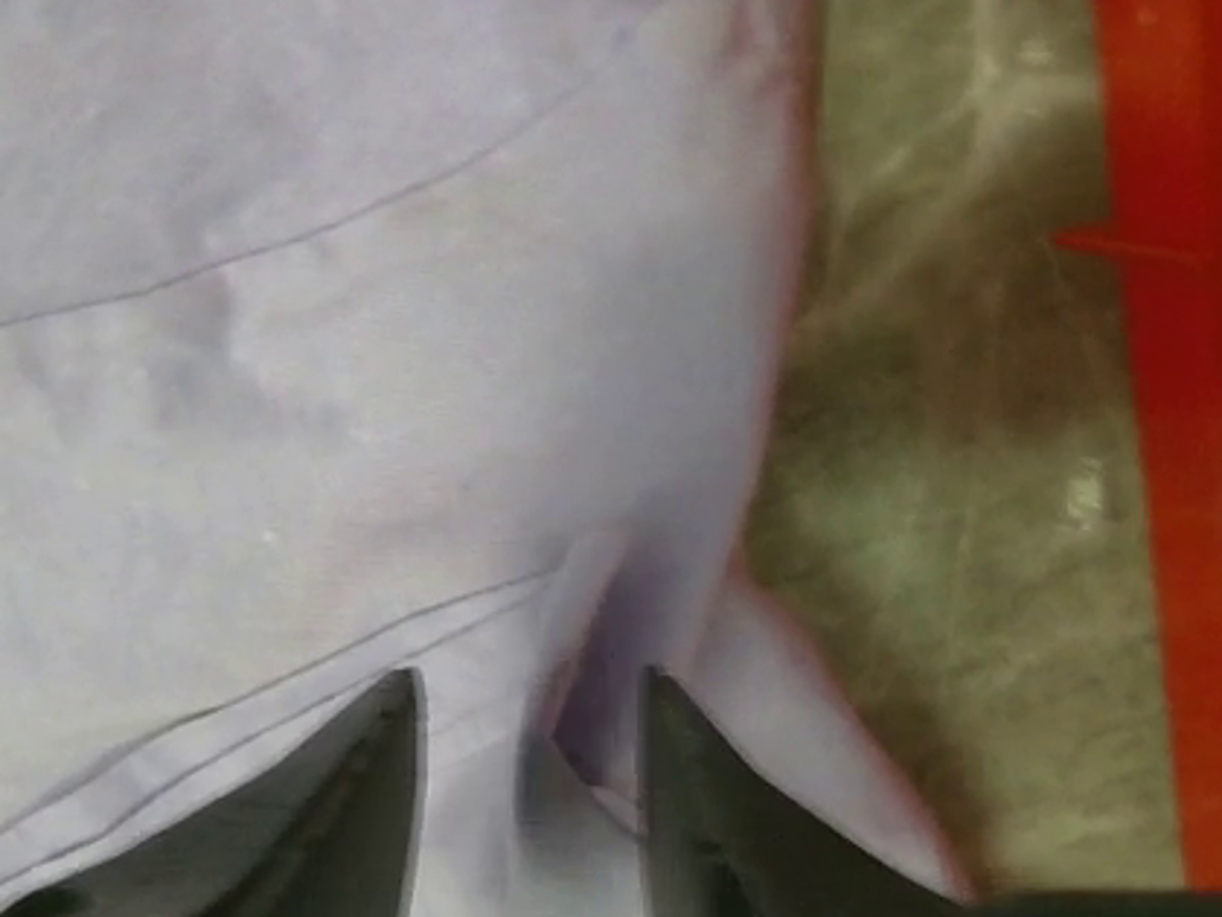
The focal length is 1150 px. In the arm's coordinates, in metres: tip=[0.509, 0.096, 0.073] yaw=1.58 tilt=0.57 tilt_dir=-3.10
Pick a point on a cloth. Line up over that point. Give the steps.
Cloth: pixel (190, 301)
Spot straight below the gripper: (546, 582)
Error right in the image ≈ -0.058 m
Error up in the image ≈ 0.048 m
Image right, in the arm's axes = (cos(yaw), sin(yaw)) = (cos(1.58), sin(1.58)) = (-0.009, 1.000)
Image up, in the arm's axes = (-sin(yaw), cos(yaw)) = (-1.000, -0.009)
Move = error right * image right + error up * image up = -0.058 * (-0.009, 1.000) + 0.048 * (-1.000, -0.009) = (-0.047, -0.058) m
Target = tip + move = (0.509, 0.096) + (-0.047, -0.058) = (0.462, 0.038) m
Length of the move = sqrt((-0.047)^2 + (-0.058)^2) = 0.075 m
Already lined up (within 0.02 m)? 0.075 >= 0.02, so no
